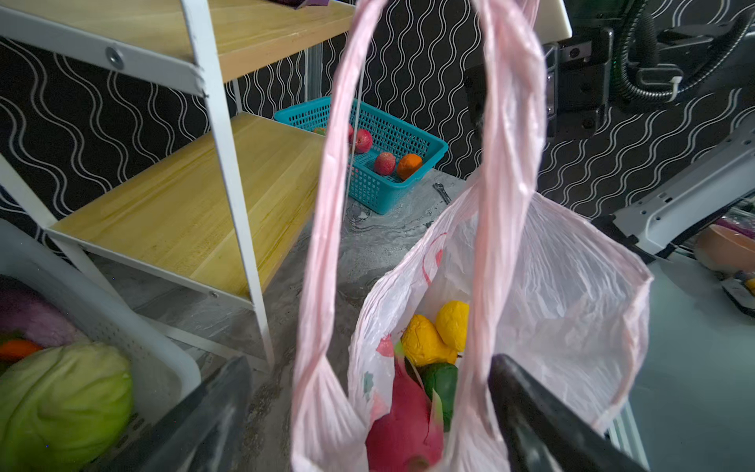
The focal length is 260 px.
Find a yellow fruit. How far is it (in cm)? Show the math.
Pixel: (426, 349)
Endpoints: (409, 360), (439, 335)
Span in pixels = √((439 − 409)² + (360 − 335)²) = 39 px
Real span ≈ 4.4 cm
Distance = focal length × real span ÷ span in pixels = 260 × 4.4 ÷ 39 = 29.3 cm
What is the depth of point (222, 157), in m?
0.131
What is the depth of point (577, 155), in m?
0.656
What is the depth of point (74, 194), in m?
0.384
